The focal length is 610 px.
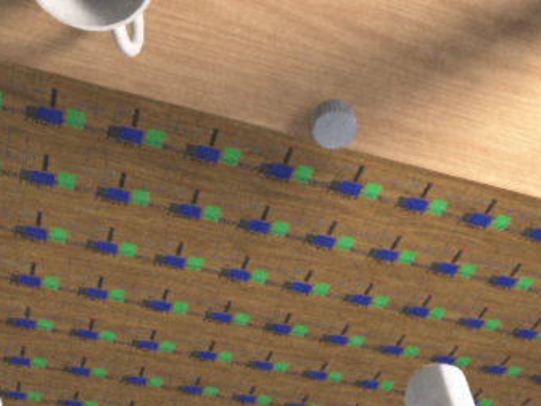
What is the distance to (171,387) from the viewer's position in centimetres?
219.4

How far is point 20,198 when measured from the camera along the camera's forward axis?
165.5 cm

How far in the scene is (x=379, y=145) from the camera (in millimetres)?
583

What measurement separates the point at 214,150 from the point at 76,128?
350 mm

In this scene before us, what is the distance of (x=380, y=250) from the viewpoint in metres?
1.809

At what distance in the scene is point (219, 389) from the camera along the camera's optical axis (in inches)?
86.90

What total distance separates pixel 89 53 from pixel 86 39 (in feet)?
0.043

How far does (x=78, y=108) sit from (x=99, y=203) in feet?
0.976

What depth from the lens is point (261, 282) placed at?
6.166 feet

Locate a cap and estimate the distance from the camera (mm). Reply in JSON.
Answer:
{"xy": [334, 124], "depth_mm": 543}

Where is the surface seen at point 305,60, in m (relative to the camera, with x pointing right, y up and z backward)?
(0.030, 0.123, -0.526)

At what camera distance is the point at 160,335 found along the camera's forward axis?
6.628ft

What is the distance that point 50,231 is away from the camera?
1.729 meters

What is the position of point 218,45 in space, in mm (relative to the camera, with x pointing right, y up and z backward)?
(-45, 134, -515)
